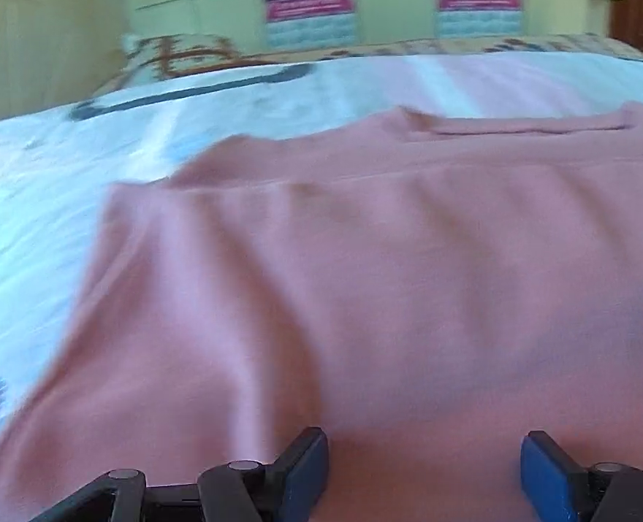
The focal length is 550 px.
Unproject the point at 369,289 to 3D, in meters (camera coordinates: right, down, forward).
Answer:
(0.017, 0.010, 0.197)

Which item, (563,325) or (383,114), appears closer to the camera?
(563,325)

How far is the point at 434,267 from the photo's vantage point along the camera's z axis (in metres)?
0.200

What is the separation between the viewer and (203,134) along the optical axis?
399mm

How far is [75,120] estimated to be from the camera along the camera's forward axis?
488 mm

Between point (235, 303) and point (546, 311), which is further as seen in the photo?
point (235, 303)

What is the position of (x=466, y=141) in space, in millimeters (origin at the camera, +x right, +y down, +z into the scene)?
(88, -76, 328)

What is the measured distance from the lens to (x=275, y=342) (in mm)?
185

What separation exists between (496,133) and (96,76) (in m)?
1.808

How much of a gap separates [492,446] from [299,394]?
0.202 feet

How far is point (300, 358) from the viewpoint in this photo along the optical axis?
179mm

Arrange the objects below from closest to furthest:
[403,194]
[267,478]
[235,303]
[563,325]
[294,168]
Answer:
[267,478] < [563,325] < [235,303] < [403,194] < [294,168]

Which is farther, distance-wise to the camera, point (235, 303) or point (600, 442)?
point (235, 303)

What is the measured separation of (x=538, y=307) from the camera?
17.7 cm

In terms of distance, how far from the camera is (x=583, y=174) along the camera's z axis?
0.798 ft

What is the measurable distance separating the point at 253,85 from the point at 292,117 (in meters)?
0.107

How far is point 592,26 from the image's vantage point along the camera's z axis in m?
2.521

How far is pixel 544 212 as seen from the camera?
0.220 meters

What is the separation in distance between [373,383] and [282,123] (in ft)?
0.902

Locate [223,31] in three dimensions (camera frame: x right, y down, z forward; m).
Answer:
(-0.464, -1.011, 2.269)

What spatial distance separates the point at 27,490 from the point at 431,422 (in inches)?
5.43

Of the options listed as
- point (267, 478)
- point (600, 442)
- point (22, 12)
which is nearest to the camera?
point (267, 478)

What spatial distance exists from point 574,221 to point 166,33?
242.2cm
